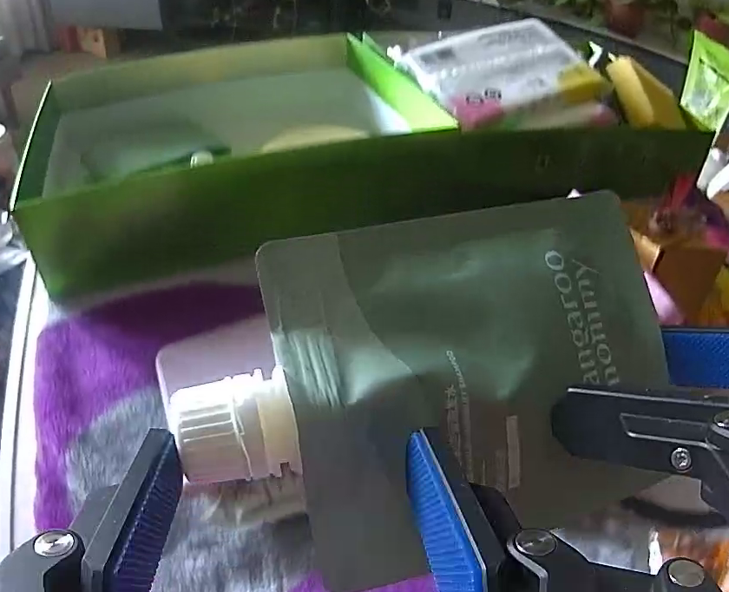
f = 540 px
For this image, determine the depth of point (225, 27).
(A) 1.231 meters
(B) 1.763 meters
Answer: (B) 1.763 meters
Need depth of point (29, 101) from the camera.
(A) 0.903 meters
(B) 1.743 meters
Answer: (B) 1.743 meters
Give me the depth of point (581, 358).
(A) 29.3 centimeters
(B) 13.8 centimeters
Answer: (B) 13.8 centimeters
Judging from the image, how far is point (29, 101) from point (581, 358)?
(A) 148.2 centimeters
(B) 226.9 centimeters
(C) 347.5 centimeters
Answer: (B) 226.9 centimeters
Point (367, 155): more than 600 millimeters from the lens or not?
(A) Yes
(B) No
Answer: (B) No
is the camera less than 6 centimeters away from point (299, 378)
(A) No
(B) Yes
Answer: (A) No
